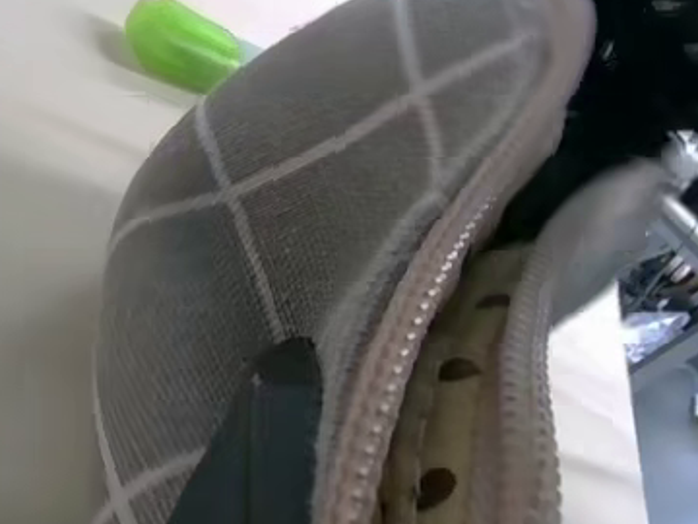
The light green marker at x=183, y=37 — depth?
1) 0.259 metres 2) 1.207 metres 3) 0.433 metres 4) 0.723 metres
1
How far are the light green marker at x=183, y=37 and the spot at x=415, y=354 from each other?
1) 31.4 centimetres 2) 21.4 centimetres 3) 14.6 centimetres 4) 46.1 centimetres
2
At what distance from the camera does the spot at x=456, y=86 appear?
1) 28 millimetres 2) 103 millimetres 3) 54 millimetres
2
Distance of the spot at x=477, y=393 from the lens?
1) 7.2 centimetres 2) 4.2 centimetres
1
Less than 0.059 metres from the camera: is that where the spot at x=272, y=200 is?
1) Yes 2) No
2
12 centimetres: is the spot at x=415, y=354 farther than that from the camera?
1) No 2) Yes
1
